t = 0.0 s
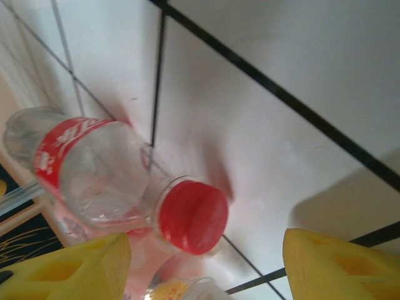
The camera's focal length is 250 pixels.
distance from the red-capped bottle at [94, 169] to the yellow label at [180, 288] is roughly 3.3 inches
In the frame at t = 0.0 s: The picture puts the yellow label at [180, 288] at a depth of 5.5 inches.
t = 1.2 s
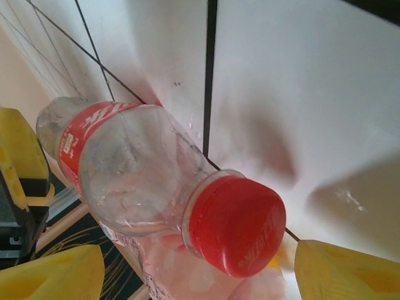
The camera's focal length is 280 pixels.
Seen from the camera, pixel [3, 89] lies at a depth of 22.9 inches.
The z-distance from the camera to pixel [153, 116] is 5.2 inches.
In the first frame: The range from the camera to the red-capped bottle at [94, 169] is 5.3 inches.
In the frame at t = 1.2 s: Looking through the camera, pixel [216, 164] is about 5.6 inches away.
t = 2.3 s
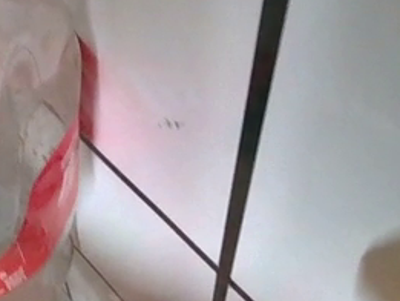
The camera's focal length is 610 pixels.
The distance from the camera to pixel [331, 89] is 3.2 inches.
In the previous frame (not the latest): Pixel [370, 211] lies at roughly 3.2 inches from the camera.
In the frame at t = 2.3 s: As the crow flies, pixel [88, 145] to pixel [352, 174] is 3.8 inches.
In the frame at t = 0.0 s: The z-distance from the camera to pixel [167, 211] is 4.0 inches.
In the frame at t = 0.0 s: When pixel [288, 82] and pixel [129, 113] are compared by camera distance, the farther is pixel [129, 113].
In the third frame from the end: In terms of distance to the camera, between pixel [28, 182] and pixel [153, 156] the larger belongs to pixel [28, 182].
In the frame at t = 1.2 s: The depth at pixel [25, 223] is 6.4 inches.
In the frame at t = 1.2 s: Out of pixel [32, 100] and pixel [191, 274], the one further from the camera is pixel [32, 100].
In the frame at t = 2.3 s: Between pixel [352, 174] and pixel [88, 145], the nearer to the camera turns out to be pixel [352, 174].
